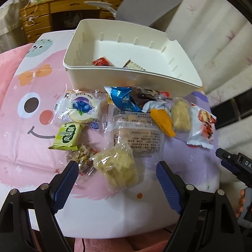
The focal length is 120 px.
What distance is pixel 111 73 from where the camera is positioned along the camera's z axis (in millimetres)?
194

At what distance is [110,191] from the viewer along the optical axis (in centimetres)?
19.9

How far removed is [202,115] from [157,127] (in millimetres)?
153

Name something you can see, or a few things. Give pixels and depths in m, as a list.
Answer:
- counter [19, 151]: 0.171 m
- blue packet [122, 96]: 0.188 m

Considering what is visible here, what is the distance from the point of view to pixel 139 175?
0.224 meters

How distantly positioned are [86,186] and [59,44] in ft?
1.399

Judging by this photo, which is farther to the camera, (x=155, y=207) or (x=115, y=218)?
(x=155, y=207)

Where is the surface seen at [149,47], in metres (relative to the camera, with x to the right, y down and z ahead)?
(0.092, -0.292, 0.370)

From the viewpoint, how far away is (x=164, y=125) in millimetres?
186

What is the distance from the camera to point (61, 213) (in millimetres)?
158

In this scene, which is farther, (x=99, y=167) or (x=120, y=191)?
(x=120, y=191)

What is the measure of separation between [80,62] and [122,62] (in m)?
0.117

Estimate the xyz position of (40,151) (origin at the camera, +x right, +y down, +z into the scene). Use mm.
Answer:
(-168, 49, 187)

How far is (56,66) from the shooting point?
0.256 m

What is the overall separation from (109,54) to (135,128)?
25.3cm

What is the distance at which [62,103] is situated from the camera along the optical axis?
19.1cm

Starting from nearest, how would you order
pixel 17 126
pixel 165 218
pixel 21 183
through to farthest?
1. pixel 21 183
2. pixel 17 126
3. pixel 165 218

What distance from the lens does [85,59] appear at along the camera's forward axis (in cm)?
28.1
